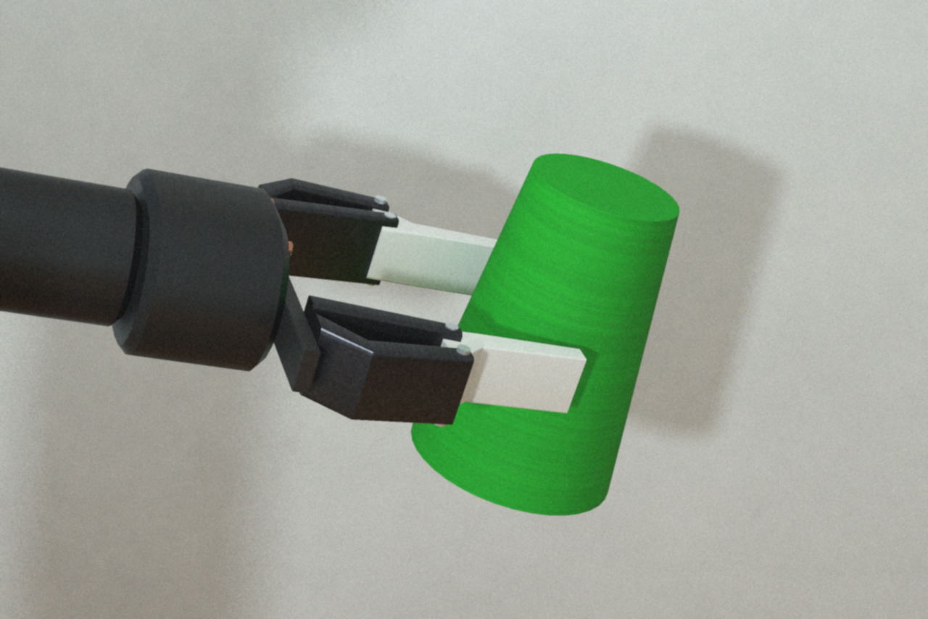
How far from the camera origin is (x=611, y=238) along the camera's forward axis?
2.087 feet

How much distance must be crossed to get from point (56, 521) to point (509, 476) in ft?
1.207

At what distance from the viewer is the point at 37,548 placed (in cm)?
95.8

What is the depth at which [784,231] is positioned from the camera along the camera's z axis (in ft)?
2.952

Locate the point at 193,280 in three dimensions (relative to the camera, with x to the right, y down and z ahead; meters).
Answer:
(-0.085, -0.009, 0.595)

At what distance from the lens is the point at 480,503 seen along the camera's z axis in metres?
0.954

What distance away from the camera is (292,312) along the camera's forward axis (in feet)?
1.984

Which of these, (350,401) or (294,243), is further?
(294,243)

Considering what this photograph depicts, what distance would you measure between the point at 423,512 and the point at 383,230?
299mm

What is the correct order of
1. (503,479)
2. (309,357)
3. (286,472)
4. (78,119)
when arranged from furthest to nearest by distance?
(286,472) > (78,119) > (503,479) > (309,357)

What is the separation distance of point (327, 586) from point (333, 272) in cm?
32.4

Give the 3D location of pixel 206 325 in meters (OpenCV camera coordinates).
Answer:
(-0.082, 0.005, 0.601)

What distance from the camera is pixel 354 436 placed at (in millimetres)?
937

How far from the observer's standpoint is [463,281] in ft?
2.313

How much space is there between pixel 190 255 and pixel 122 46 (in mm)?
289

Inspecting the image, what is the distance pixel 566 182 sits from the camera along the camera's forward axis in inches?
25.54

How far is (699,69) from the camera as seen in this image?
867 millimetres

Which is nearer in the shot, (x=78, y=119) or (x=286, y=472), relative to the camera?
(x=78, y=119)

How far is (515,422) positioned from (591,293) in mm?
54

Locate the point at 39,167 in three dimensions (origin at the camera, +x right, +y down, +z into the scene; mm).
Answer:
(-197, -66, 878)

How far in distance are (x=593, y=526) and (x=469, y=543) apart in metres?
0.064

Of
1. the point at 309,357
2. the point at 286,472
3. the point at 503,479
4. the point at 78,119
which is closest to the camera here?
the point at 309,357

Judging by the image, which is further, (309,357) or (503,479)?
(503,479)
